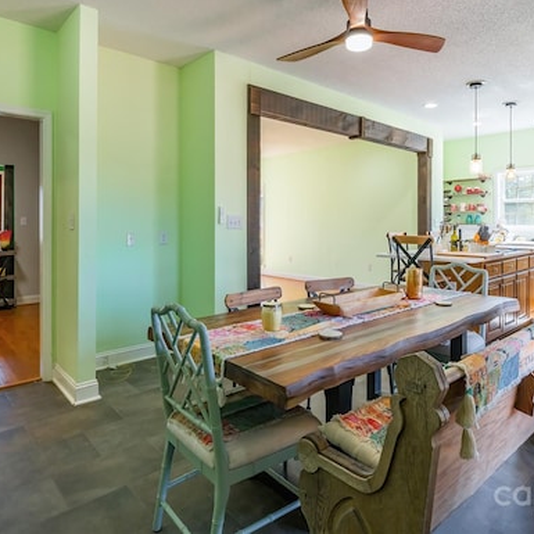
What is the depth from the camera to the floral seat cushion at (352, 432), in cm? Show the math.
Edges: (373, 399), (373, 468)
Physical size parallel to the image plane ≈ 22.5 cm
Size in the image = 468 - 399 = 69 px
Focal length ≈ 400 px
Depth = focal length * physical size / size in the image = 400 * 22.5 / 69 = 130.4 cm
